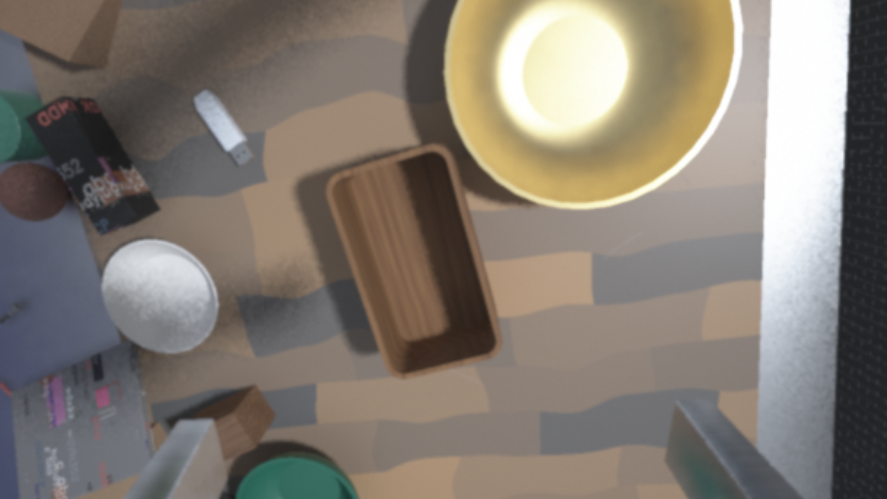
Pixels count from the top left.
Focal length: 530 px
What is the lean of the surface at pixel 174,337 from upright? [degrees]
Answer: approx. 38°
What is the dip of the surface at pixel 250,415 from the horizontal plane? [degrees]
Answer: approx. 90°
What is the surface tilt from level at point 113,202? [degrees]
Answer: approx. 0°
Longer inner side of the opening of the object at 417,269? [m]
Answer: approx. 0.13 m
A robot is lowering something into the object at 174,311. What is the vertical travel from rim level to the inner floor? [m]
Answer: approx. 0.02 m
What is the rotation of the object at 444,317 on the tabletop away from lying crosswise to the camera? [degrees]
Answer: approx. 74°
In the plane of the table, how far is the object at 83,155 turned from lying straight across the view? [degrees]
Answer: approx. 65°
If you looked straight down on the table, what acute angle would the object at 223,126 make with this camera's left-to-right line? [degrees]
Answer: approx. 58°
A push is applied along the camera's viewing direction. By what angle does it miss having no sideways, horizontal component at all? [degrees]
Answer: approx. 13°
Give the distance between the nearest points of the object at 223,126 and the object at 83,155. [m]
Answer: approx. 0.06 m
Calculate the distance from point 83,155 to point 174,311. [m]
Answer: approx. 0.12 m
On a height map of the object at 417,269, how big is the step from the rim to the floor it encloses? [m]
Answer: approx. 0.05 m
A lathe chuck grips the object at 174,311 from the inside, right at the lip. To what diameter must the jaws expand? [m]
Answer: approx. 0.08 m
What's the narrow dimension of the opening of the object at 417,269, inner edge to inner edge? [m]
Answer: approx. 0.07 m
